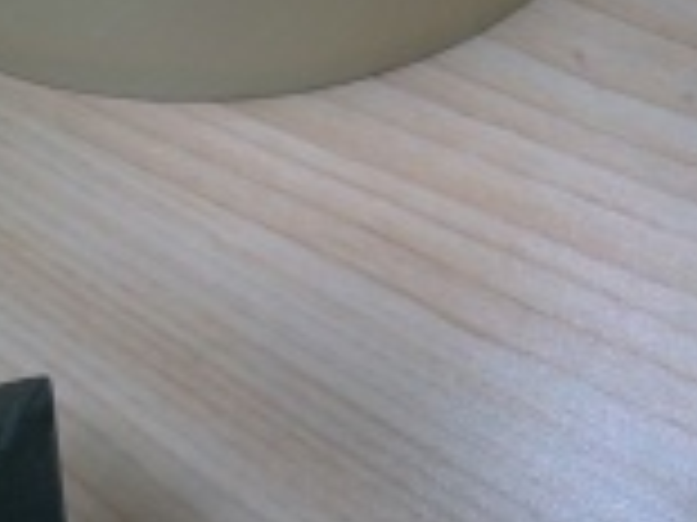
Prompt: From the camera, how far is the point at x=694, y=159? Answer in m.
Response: 0.134 m, roughly.

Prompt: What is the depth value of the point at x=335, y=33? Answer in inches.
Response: Close to 5.3 in.

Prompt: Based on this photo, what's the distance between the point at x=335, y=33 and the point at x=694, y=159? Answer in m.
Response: Roughly 0.051 m in a straight line.

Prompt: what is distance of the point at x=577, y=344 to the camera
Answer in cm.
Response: 11.8 cm from the camera.

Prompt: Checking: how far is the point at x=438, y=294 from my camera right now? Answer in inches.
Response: The point at x=438, y=294 sits about 4.8 in away.

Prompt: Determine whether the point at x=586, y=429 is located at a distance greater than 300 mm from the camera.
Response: no

